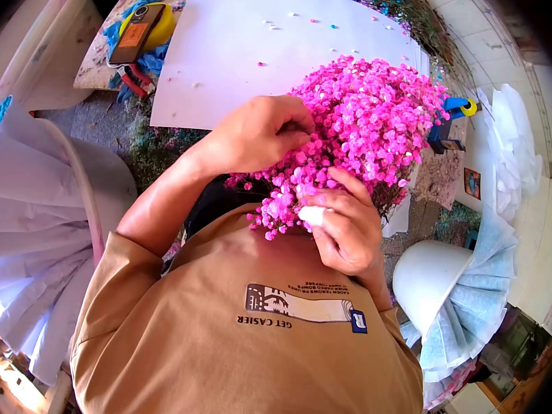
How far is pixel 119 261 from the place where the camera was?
0.198m

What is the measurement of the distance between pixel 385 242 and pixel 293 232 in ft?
4.103

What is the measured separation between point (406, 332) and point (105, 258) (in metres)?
2.566

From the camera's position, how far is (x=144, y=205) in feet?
0.733

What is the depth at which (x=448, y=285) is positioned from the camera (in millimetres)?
783

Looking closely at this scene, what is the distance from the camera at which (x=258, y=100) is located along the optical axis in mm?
187

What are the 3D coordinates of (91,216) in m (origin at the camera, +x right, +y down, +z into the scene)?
(-0.473, 0.019, 0.394)

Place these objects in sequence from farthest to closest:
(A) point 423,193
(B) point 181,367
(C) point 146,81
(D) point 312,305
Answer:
(A) point 423,193
(C) point 146,81
(D) point 312,305
(B) point 181,367

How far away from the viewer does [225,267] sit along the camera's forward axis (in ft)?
0.716

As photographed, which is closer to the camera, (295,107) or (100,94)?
(295,107)

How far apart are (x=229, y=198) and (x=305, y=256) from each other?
0.179 m

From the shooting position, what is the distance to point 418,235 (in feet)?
4.643

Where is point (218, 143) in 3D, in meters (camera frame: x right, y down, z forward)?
(-0.054, -0.061, 0.193)

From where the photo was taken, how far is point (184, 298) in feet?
0.585

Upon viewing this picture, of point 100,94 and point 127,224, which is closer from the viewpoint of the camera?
point 127,224

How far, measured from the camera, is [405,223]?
4.295 ft

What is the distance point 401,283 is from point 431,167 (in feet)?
3.397

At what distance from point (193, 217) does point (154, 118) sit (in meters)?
0.210

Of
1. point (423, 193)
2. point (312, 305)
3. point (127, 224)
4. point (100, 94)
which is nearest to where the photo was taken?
point (312, 305)

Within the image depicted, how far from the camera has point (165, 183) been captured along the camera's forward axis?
0.679ft

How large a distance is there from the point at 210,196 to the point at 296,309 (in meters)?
0.252

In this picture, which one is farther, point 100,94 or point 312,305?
point 100,94

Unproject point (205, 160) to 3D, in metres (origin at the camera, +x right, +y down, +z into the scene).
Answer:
(-0.068, -0.045, 0.195)
